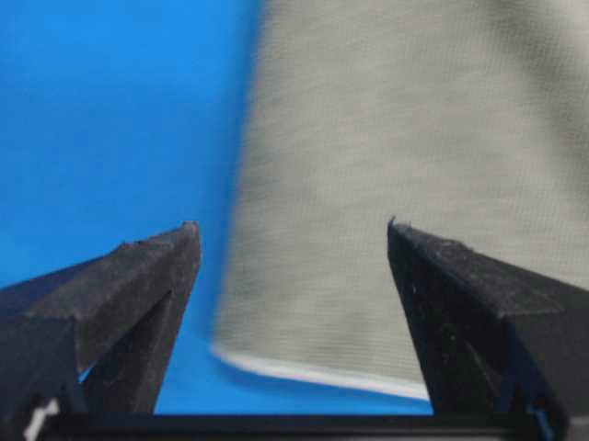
How much distance separates the camera from the towel located at (x=386, y=138)? Roughly is fine. Reply in plain English.
Its depth is about 8 in.
Roughly how far is the spot at pixel (x=315, y=88) from the spot at pixel (x=156, y=227) in the actual scene? Roughly is fine. Reply in plain English.
Somewhere around 3 in.
How far from the camera would you say the spot at pixel (x=354, y=28) is? Roughly is fine. Reply in plain English.
Estimated at 8 in.
What distance is the spot at pixel (x=370, y=187) from the camera at? Roughly is fine. Reply in plain English.
About 8 in from the camera.
From the spot at pixel (x=560, y=291), how far is the spot at pixel (x=370, y=187)? Roughly is fine. Reply in plain English.
The distance is about 4 in.
Could you tell me how far apart the spot at pixel (x=435, y=141) and the spot at pixel (x=233, y=35) really are? Roughly is fine. Reply in plain English.
They're about 3 in apart.
How far away from the viewer does the spot at pixel (x=560, y=291) sit? Roughly is fine. Reply in plain English.
The spot at pixel (x=560, y=291) sits about 4 in away.
